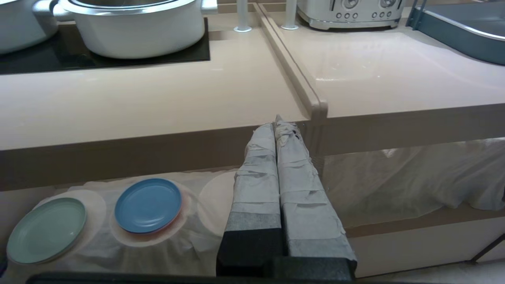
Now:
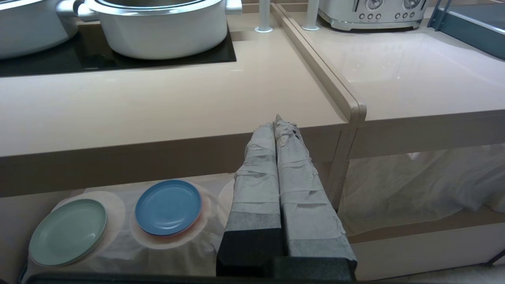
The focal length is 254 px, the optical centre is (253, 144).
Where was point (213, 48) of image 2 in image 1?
[189, 47]
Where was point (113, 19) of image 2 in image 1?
[86, 19]
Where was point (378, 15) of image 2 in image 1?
[355, 14]
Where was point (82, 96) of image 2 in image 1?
[52, 95]
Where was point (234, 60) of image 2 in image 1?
[208, 59]
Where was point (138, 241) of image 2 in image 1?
[117, 239]
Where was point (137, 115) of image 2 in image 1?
[103, 113]
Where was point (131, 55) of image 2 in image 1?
[107, 55]
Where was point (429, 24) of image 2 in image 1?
[407, 23]
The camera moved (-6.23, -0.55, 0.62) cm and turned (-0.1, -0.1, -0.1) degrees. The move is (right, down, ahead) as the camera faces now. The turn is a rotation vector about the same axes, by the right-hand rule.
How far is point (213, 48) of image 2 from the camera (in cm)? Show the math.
Match in image 1: (189, 47)
Lens distortion: small
Without the rotation = (189, 47) rotated by (0.1, 0.1, 0.1) degrees = (190, 46)
Parallax in x = 190 - 213 = -23 px
Pixels from centre = 190 - 253 = -63 px
Depth = (focal length * move right - pixels from centre * move ahead) / parallax = (254 * (-6.23) - (-63) * 0.62) / (-23) = (-1582.42 - (-39.06)) / (-23) = -1543.36 / (-23) = 67.1 cm
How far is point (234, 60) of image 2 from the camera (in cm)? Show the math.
Match in image 1: (208, 59)
Lens distortion: small
Without the rotation = (208, 59) rotated by (0.1, 0.1, 0.1) degrees = (209, 58)
Parallax in x = 209 - 234 = -25 px
Pixels from centre = 209 - 253 = -44 px
Depth = (focal length * move right - pixels from centre * move ahead) / parallax = (254 * (-6.23) - (-44) * 0.62) / (-25) = (-1582.42 - (-27.28)) / (-25) = -1555.14 / (-25) = 62.2 cm
